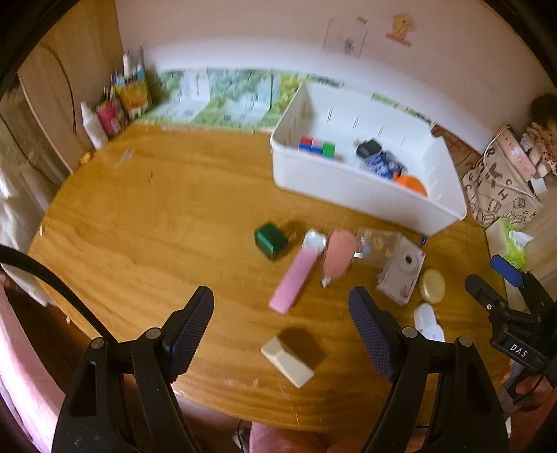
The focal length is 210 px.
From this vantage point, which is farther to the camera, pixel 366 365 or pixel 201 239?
pixel 201 239

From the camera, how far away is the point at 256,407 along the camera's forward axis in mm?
183

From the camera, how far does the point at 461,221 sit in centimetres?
33.5

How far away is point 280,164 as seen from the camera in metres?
0.274

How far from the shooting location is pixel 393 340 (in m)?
0.069

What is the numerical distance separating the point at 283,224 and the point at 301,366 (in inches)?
7.25

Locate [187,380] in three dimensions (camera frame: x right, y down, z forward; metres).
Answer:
(-0.107, 0.172, 0.189)

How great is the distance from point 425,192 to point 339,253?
195 millimetres

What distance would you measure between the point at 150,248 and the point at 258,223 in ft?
0.522

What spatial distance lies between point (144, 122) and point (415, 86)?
24.31 inches

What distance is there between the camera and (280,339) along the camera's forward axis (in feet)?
0.738

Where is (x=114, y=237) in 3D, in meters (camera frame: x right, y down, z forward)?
(-0.258, 0.007, 0.263)

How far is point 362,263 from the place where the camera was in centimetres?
26.3

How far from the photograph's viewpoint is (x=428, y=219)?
26.7 cm

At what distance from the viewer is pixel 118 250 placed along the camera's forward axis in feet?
0.835

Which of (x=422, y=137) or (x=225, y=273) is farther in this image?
(x=422, y=137)

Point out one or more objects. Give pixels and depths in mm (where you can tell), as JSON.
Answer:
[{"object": "cream block", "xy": [287, 362], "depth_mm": 177}, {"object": "black plug", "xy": [367, 149], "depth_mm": 352}, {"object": "desk", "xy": [157, 216], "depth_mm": 286}, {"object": "green box", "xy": [273, 240], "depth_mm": 241}, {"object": "pink bar", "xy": [294, 275], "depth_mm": 240}, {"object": "clear packet", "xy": [378, 242]}]

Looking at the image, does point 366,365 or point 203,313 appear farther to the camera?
point 366,365
